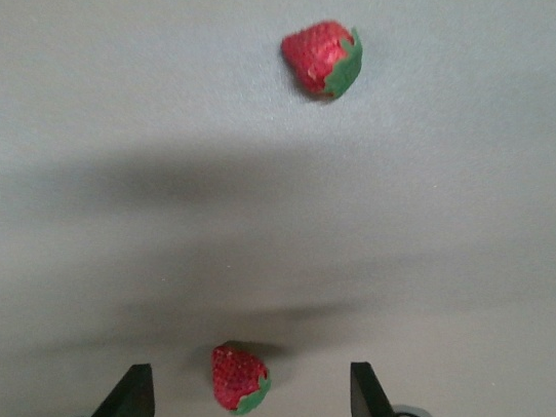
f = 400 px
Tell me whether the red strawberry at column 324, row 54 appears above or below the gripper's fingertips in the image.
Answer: above
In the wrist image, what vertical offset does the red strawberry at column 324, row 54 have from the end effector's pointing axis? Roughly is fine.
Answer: 13 centimeters up
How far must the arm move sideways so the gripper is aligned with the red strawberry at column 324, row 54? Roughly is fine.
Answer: 3 centimeters right
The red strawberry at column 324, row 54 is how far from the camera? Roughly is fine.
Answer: 17 centimeters
